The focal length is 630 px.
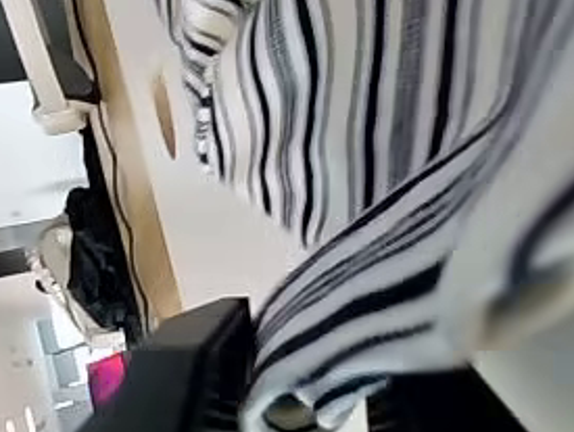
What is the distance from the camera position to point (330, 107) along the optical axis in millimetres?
124

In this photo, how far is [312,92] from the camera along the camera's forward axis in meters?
0.129

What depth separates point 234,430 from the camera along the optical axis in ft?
0.257

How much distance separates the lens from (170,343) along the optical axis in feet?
0.253

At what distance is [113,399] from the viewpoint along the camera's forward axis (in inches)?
2.67

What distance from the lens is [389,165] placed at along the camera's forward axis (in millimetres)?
109

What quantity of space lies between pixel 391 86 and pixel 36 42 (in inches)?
23.60

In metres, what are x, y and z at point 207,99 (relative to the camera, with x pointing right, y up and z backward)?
(-0.022, 0.032, -0.182)

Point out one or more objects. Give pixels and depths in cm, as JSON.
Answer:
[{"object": "sleeve hem", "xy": [314, 378], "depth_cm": 8.1}]

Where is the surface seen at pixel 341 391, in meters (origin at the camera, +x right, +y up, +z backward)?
(0.007, -0.023, -0.079)

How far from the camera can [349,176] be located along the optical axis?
0.402 ft

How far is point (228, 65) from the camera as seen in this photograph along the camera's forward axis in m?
0.165
